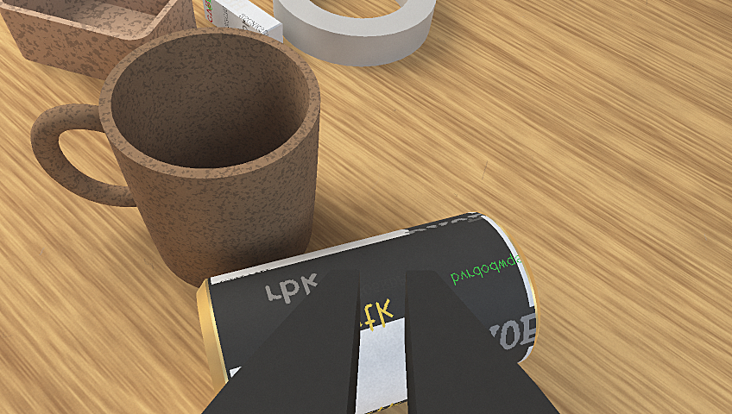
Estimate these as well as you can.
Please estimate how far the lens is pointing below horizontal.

54 deg.

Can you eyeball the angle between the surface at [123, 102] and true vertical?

0 deg.

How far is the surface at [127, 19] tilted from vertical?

90 deg.

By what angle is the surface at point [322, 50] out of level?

90 deg.

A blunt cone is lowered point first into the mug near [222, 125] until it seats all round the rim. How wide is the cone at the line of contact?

7.3 centimetres.

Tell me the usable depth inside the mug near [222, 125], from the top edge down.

8.5 centimetres.

